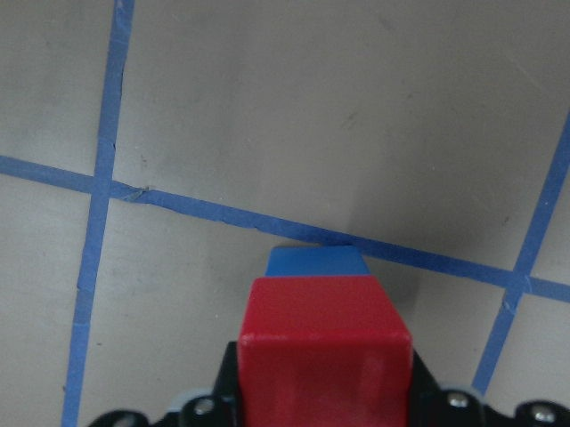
Please compare the blue block at pixel (316, 262) and the red block at pixel (325, 342) and say which is nearer to the camera.
[a] the blue block
[b] the red block
Answer: [b]
depth of point (113, 44)
[a] 0.423m
[b] 0.210m
[c] 0.851m
Answer: [b]
In this picture, how far from the camera is point (497, 408)?
[a] 0.247m
[b] 0.027m
[c] 0.057m
[d] 0.118m
Answer: [a]
Figure out the depth difference between point (393, 295) and the closer point (358, 286)
[a] 0.562m
[b] 0.154m
[c] 0.081m
[d] 0.294m
Answer: [c]
What's the depth of point (36, 165) in this frame?
[a] 0.108m
[b] 0.224m
[c] 0.467m
Answer: [b]
What's the z-distance of point (297, 213) from the camera?
[a] 0.226m
[b] 0.052m
[c] 0.471m
[d] 0.108m
Answer: [a]
